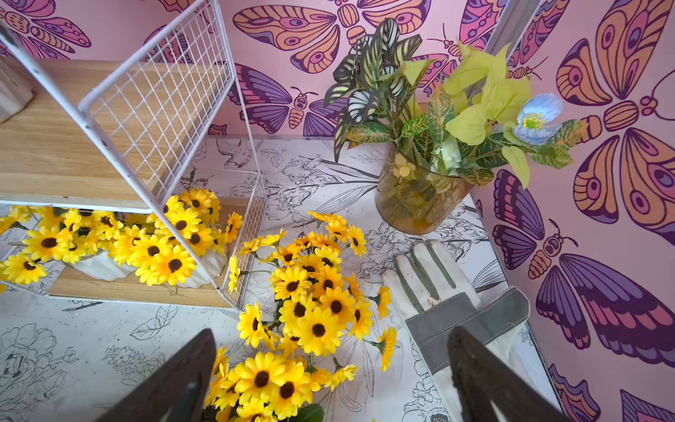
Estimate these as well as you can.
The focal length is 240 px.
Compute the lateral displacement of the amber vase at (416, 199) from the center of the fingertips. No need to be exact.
Right: 14 cm.

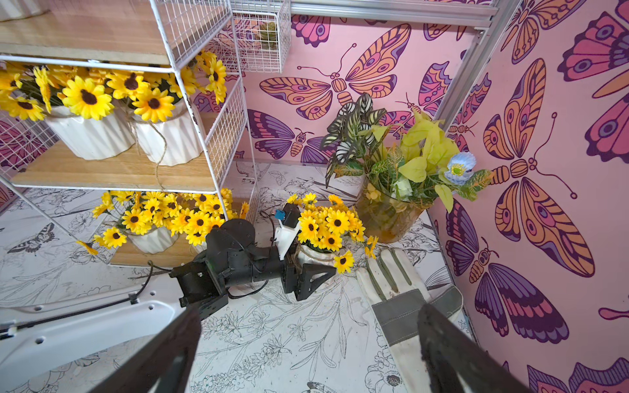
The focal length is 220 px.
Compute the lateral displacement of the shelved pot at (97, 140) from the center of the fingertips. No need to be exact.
Left: 31 cm.

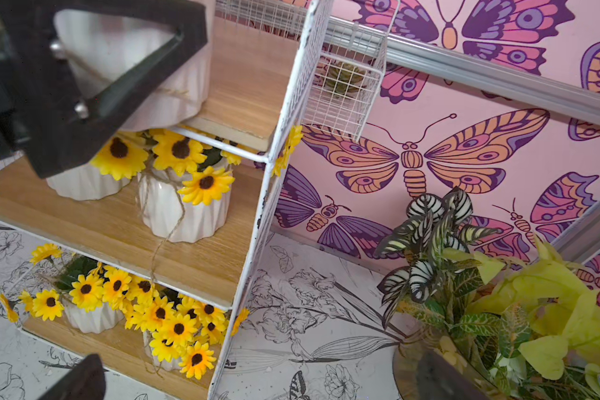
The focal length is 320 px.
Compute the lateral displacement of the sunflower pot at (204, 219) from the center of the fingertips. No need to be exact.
Left: 6 cm.

